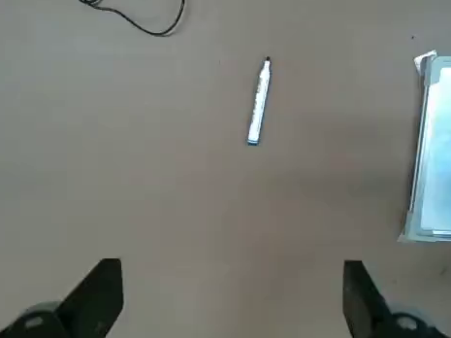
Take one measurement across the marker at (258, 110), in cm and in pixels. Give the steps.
True size ≈ 13.6 cm
Edges: (252, 145), (268, 57)
Apparent size = √((268 - 252)² + (145 - 57)²) = 89 px
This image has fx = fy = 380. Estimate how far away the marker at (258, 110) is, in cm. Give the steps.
Distance = focal length · true size / apparent size = 380 · 13.6 / 89 = 58.1 cm
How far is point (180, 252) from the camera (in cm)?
61.9
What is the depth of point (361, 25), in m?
0.570
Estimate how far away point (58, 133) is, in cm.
58.7
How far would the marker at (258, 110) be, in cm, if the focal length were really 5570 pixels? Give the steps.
Distance = focal length · true size / apparent size = 5570 · 13.6 / 89 = 851.1 cm
